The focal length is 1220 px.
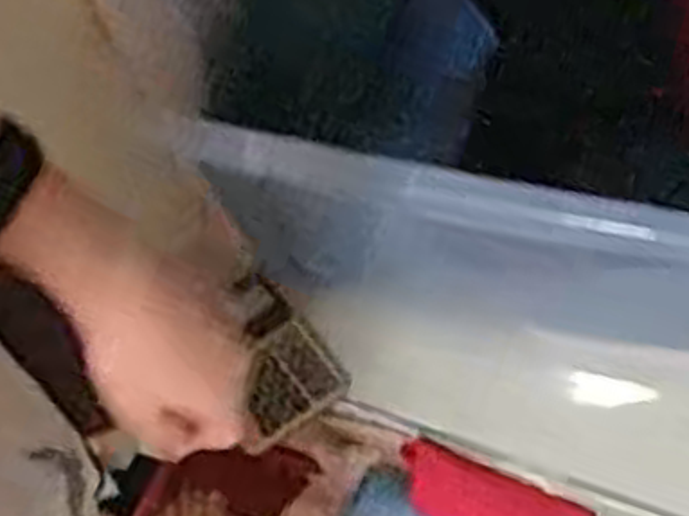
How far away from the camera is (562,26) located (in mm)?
1332

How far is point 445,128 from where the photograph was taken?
1.333m

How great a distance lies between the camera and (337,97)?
4.328 ft

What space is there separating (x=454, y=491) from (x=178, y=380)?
72.6cm

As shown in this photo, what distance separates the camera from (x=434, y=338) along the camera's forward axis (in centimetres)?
134.9

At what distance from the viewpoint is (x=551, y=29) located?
133.3 centimetres

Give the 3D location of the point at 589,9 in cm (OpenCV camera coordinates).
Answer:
(26.9, -27.3, 132.0)

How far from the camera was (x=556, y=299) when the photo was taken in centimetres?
120.9

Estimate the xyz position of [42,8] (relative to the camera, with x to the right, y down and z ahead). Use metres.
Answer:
(-0.233, -0.198, 1.039)

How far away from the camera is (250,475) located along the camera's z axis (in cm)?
148.4

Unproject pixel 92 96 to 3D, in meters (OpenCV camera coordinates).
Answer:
(-0.202, -0.134, 1.075)

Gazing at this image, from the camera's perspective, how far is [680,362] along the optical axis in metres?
1.258

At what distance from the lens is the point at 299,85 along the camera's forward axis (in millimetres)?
1315
